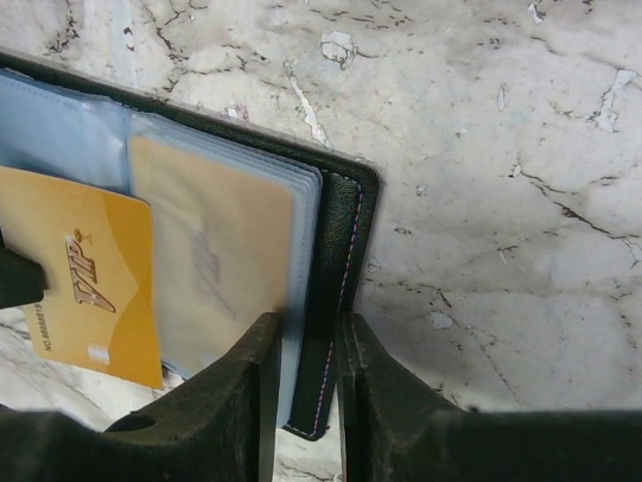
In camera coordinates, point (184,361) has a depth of 0.18 m.
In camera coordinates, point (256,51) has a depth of 0.13 m.
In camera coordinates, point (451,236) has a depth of 0.13 m.
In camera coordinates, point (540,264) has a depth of 0.12 m.
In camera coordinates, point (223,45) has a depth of 0.13 m.
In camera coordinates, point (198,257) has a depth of 0.16 m.
